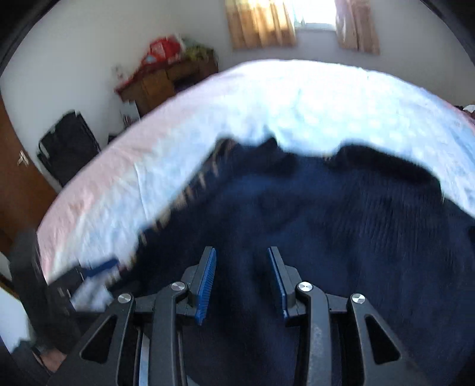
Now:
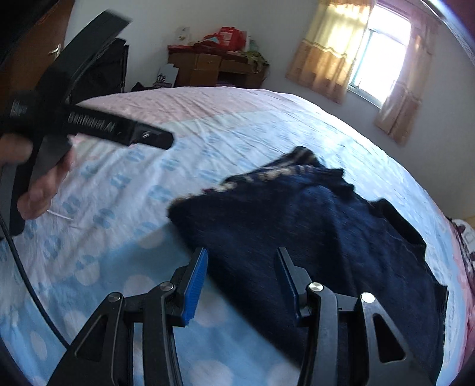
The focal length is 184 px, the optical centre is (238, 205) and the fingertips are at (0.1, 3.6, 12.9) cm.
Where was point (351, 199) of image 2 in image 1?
[297, 169]
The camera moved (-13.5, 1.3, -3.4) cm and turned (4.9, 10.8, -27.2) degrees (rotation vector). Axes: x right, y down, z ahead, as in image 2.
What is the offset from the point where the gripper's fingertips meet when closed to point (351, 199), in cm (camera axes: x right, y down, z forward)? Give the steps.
In image 1: (297, 169)
Lens distortion: too large to triangulate
Depth ~ 23.9 cm
Right of the camera ~ 17.2 cm
Down from the camera ~ -1.0 cm
Offset = (right, down, depth) - fingertips = (17.2, -1.0, 23.9) - (0.1, 3.6, 12.9) = (17.1, -4.6, 11.0) cm
Between the fingers? no
